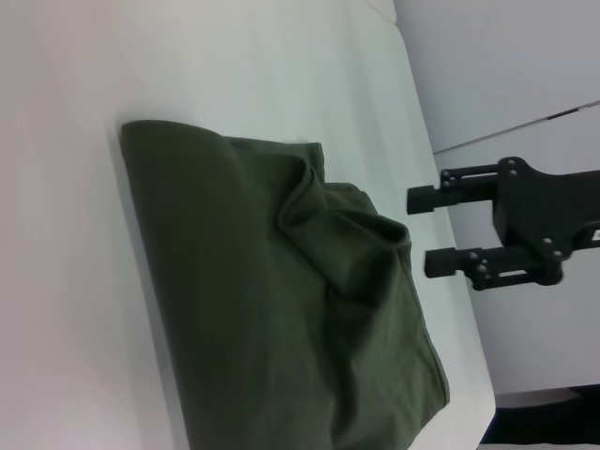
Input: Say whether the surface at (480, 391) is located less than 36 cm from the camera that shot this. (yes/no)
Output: no
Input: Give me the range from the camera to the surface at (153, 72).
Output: 34.0 cm
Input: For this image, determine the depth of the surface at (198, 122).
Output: 36.6 cm
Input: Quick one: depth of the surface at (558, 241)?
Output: 33.3 cm
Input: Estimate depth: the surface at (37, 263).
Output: 24.3 cm
